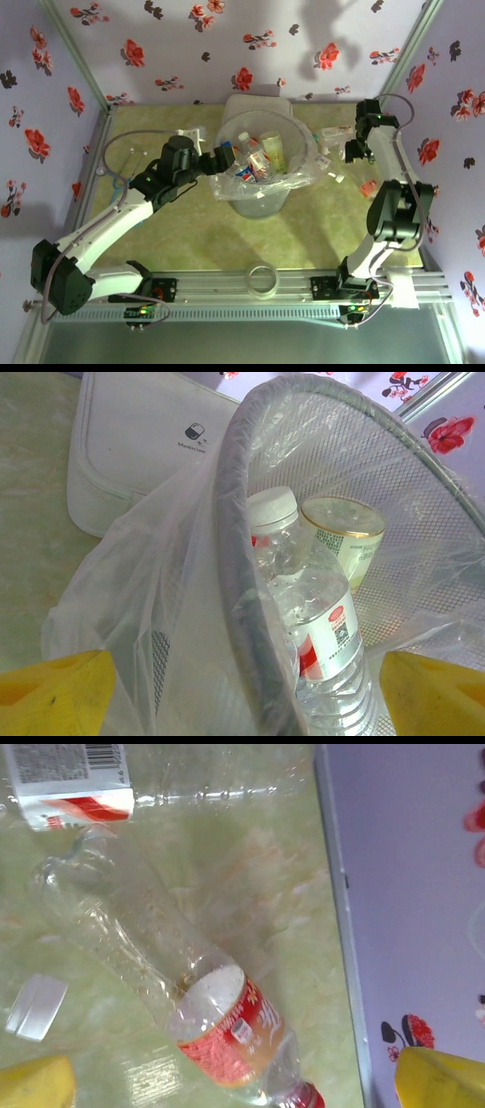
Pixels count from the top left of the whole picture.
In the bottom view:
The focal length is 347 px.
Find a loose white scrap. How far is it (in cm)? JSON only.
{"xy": [35, 1005], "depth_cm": 17.1}
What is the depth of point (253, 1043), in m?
0.201
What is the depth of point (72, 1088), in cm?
9.5
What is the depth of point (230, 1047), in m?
0.196
